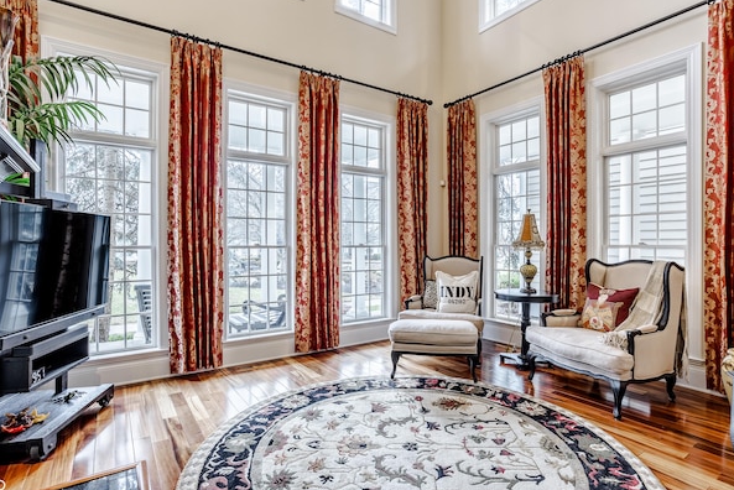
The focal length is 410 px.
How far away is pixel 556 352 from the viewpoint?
331 cm

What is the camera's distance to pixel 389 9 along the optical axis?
527 centimetres

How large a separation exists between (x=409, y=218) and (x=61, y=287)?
367 centimetres

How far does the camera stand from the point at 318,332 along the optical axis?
4572mm

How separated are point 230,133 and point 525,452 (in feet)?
12.5

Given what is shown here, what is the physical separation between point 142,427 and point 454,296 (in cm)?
295

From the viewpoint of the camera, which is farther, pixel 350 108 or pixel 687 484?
pixel 350 108

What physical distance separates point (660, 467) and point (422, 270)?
319cm

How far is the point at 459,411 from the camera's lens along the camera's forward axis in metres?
2.90

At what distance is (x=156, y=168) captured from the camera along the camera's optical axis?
12.2ft

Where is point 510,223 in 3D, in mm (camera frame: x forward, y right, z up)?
(5003, 1770, 269)

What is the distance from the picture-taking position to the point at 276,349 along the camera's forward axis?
14.3ft

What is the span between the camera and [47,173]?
10.6 ft

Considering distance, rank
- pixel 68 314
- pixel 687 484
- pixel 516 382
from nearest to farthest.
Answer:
pixel 687 484
pixel 68 314
pixel 516 382

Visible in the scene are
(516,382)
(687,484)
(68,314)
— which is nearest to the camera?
(687,484)

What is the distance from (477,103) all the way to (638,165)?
6.76ft

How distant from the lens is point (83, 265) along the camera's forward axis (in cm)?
282

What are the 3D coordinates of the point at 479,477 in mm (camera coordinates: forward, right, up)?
(2098, 577, -1187)

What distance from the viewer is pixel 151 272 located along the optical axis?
3.78m

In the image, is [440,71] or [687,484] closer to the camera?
[687,484]

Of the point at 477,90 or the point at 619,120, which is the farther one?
the point at 477,90

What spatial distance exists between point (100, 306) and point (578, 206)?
14.2ft

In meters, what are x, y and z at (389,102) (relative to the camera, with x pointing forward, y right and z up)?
(5.19, 0.29, 1.84)
